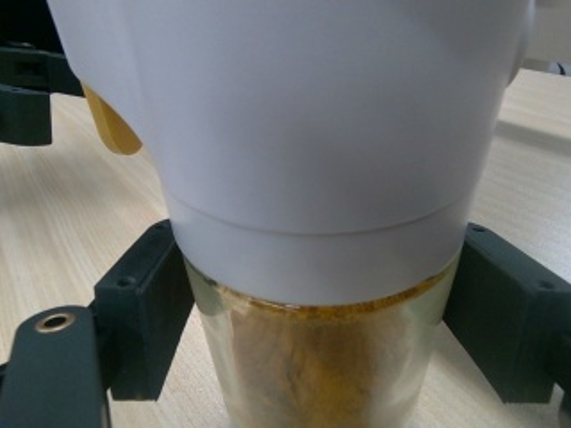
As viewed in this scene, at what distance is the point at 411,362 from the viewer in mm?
83

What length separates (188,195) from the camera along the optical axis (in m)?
0.066

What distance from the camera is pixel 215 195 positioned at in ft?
0.204

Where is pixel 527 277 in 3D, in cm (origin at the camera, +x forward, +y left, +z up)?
(7.4, -4.6, -1.2)

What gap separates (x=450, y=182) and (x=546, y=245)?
219 mm

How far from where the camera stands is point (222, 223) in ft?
0.212

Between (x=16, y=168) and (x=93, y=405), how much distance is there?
35.8 centimetres

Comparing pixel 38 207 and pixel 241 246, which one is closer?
pixel 241 246

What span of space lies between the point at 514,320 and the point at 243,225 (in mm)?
55

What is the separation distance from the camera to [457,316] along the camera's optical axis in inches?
3.62

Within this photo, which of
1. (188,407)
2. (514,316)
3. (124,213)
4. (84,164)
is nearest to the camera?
(514,316)

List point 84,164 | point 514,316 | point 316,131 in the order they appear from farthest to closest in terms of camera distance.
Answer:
1. point 84,164
2. point 514,316
3. point 316,131

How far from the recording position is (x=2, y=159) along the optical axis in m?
0.349

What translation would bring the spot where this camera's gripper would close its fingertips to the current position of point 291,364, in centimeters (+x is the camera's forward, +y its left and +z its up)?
(-3.8, 0.5, -2.3)

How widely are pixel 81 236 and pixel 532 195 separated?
1.028 feet

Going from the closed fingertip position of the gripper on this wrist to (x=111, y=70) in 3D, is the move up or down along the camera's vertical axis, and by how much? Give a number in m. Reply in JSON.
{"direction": "up", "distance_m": 0.032}

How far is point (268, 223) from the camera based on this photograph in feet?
0.200

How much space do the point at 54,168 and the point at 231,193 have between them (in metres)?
0.335

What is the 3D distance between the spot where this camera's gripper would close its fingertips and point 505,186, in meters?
0.238

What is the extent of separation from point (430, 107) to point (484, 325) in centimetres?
5.3

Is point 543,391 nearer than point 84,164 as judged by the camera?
Yes

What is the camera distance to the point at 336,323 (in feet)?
0.229

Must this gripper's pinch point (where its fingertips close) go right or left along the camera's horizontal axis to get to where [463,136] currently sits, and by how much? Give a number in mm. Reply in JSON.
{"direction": "right", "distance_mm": 20}

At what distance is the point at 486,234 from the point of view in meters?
0.091

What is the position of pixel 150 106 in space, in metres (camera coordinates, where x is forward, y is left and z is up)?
(0.062, 0.022, 0.017)

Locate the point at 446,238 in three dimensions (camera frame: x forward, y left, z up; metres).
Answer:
(0.071, -0.029, -0.004)

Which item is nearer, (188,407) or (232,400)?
(232,400)
